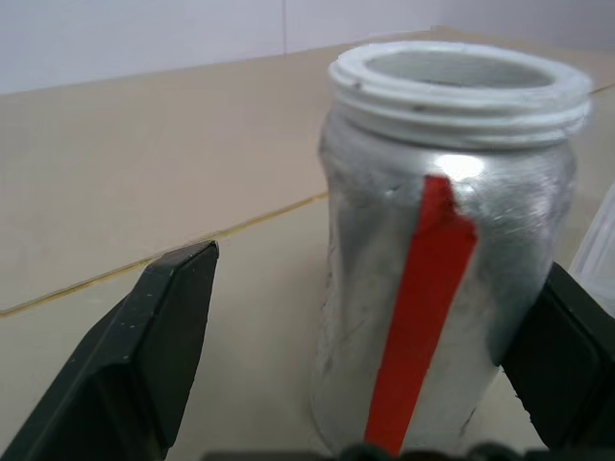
- pixel (111, 287) distance from viewpoint: 18.4 cm.
- distance from camera to pixel (430, 342): 6.6 cm.
- depth reading for pixel (371, 139): 6.2 cm.
- more remote of pixel (479, 264) and pixel (292, 24): Pixel (292, 24).
- range to pixel (29, 317): 16.8 cm.
- pixel (529, 316) distance from viewpoint: 7.3 cm.
